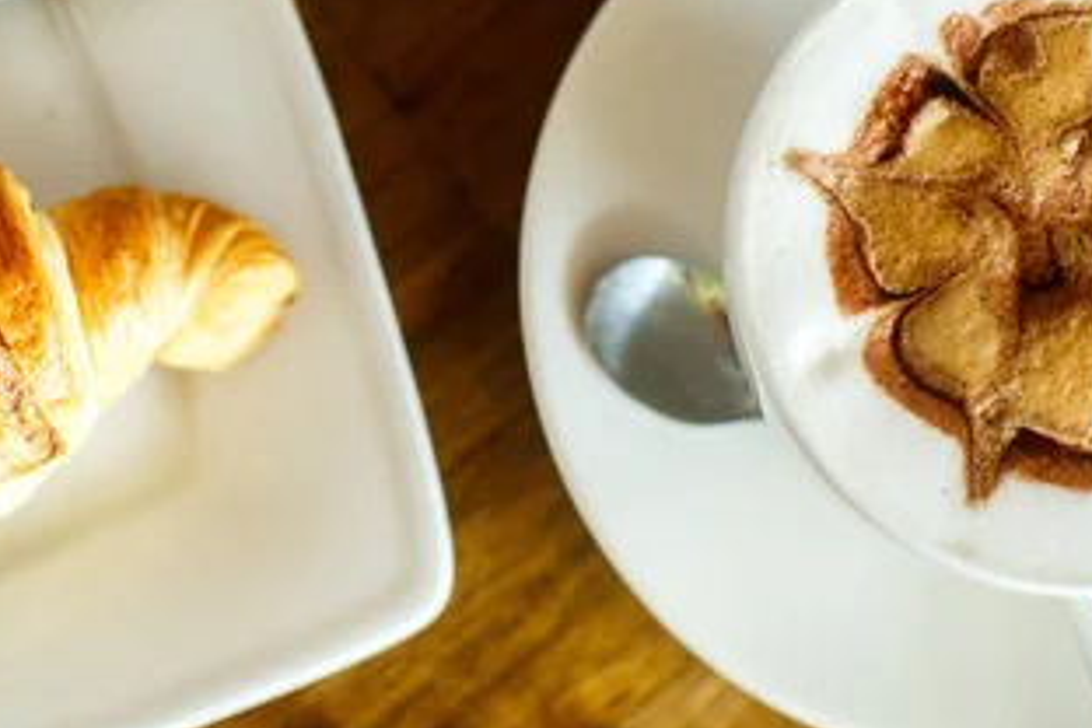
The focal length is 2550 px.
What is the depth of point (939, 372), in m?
0.391
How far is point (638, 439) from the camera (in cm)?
43.3
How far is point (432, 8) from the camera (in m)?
0.460
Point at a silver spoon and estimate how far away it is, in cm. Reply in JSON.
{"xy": [670, 341], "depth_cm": 42.7}
